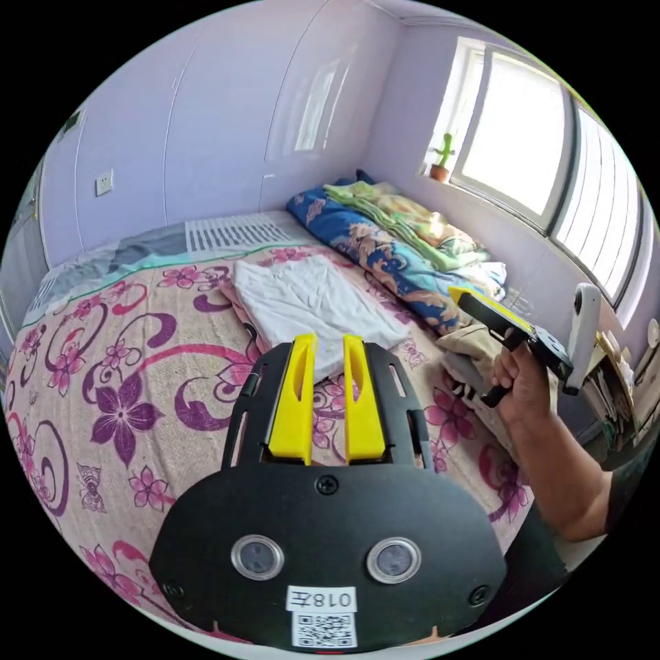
Query: Who's farther from the camera here, the white slatted mat at (234, 234) or the white short sleeve at (313, 302)? Tell me briefly.
Result: Farther: the white slatted mat
Query: Who's farther from the camera here, the spot at (331, 388) or the spot at (330, 318)? Tell me briefly.
Result: Farther: the spot at (330, 318)
Query: Who's farther from the camera here, the spot at (469, 229) or the spot at (234, 276)? Tell me briefly.
Result: Farther: the spot at (469, 229)
Query: Who's farther from the camera here, the spot at (415, 257) or the spot at (268, 232)? Tell me briefly.
Result: Farther: the spot at (268, 232)
Query: Find the depth of the spot at (271, 225). Tell me briefly.
Result: 118.3 cm, roughly.
